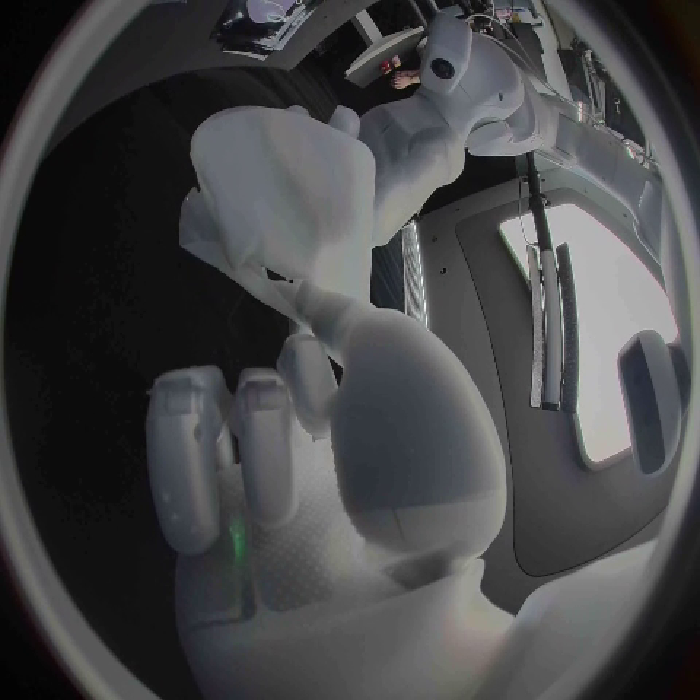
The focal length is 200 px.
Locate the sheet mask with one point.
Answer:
[277, 206]

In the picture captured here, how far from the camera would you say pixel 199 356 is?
0.420 m

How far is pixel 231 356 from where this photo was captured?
20.01 inches
